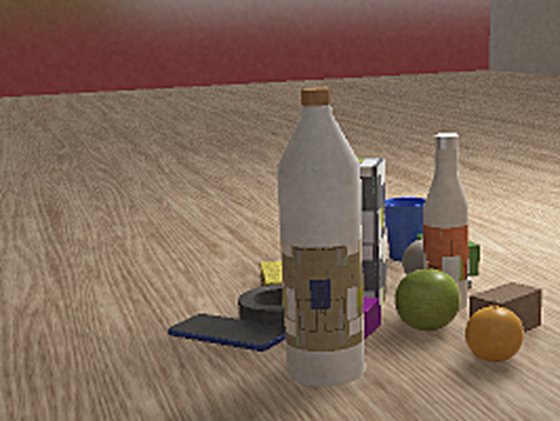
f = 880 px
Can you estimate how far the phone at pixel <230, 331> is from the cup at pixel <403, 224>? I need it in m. About 0.410 m.
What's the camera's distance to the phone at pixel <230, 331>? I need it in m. About 1.102 m.
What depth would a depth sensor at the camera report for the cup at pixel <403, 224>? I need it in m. About 1.393 m.
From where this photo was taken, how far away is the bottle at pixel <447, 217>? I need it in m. About 1.133 m.
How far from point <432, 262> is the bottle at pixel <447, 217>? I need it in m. About 0.064 m.
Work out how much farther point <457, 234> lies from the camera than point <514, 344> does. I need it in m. About 0.188 m.
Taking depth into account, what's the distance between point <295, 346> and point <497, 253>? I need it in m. About 0.606 m.
